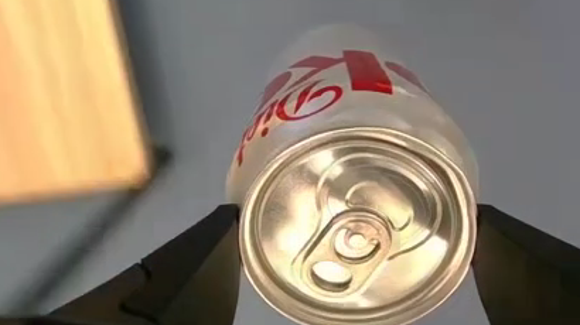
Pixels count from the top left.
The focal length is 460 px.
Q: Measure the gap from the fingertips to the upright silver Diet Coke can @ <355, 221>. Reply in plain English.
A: From the fingertips, the distance to the upright silver Diet Coke can @ <355, 221> comes to 0.011m.
